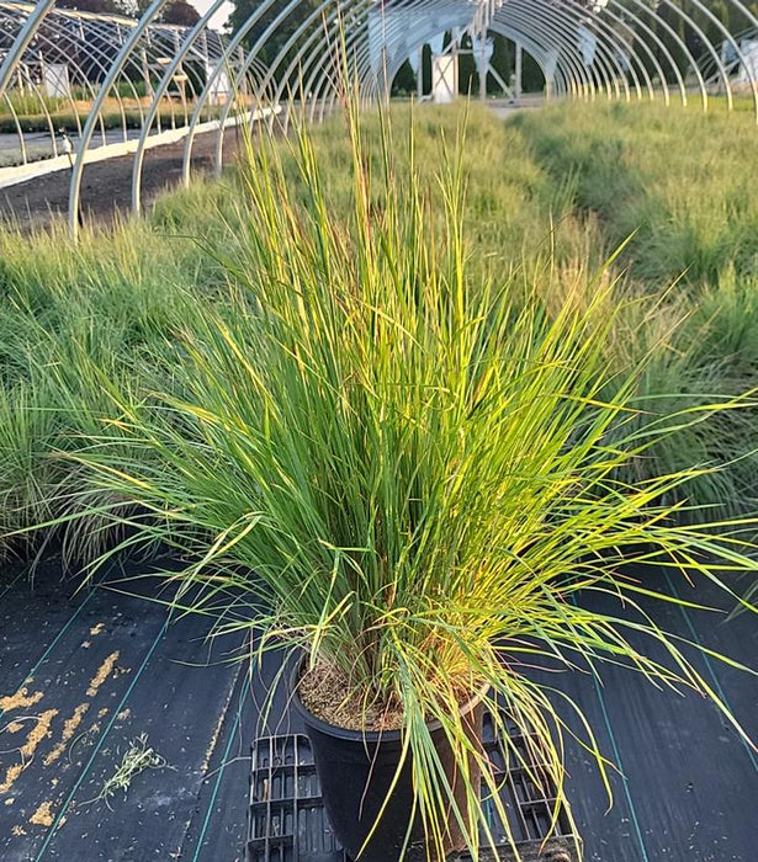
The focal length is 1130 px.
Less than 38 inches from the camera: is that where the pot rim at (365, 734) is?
no
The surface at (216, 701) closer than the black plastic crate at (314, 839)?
no
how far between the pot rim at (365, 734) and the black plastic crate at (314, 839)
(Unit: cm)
35.7
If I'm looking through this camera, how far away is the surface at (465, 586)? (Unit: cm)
158.8
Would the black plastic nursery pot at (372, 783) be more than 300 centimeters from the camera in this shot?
no
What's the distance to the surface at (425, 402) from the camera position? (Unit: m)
1.504
